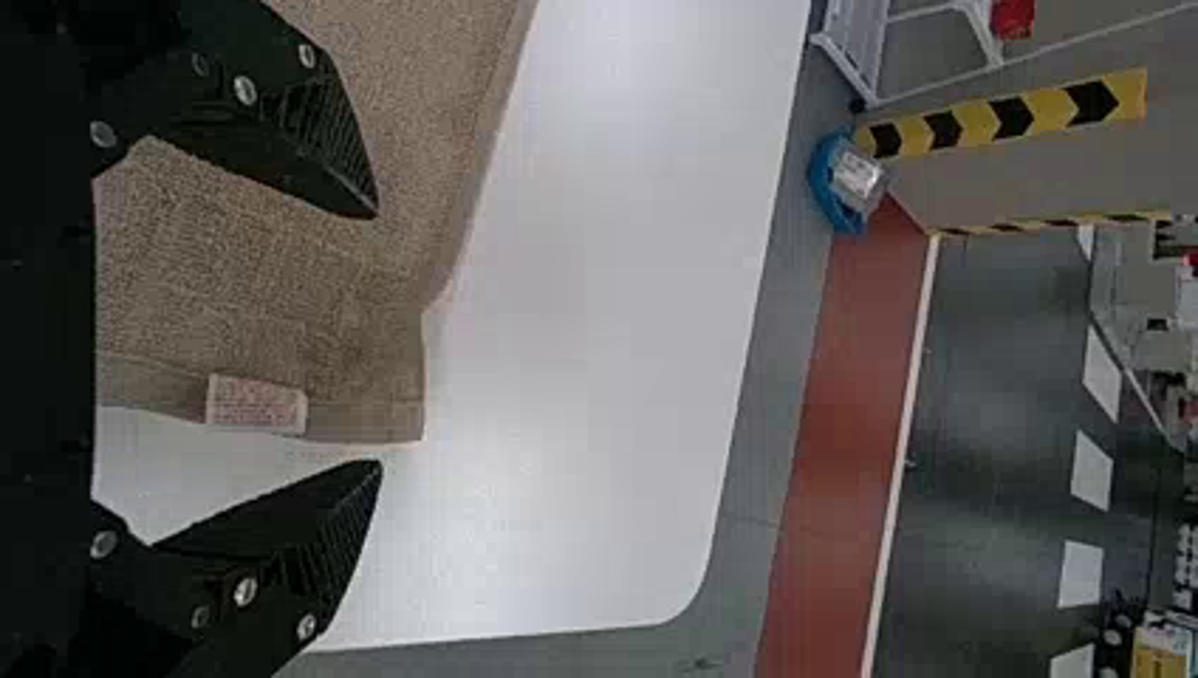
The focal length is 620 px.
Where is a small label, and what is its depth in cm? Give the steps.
Position in the image: (255, 405)
Endpoints: (206, 398), (307, 411)
Span in the image = √((307 - 206)² + (411 - 398)²) = 102 px
Physical span ≈ 3.2 cm
Distance = focal length · physical span / span in the image = 620 · 3.2 / 102 = 19.5 cm
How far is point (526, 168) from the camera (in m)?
0.300
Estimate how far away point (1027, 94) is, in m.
1.793
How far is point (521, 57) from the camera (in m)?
0.298
